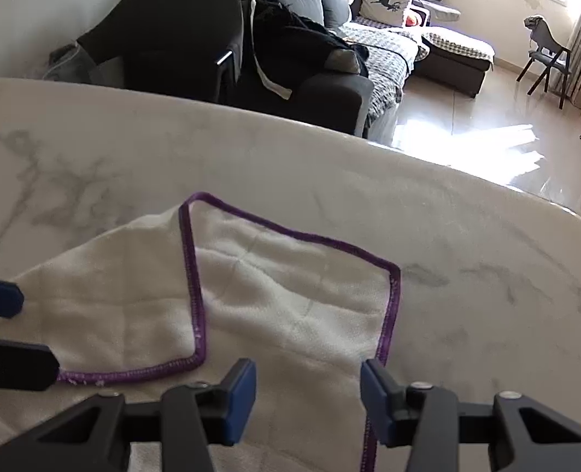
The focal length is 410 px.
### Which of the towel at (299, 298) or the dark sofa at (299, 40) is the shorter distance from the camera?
The towel

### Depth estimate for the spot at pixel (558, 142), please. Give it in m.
About 2.545m

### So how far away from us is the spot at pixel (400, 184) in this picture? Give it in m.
About 0.333m

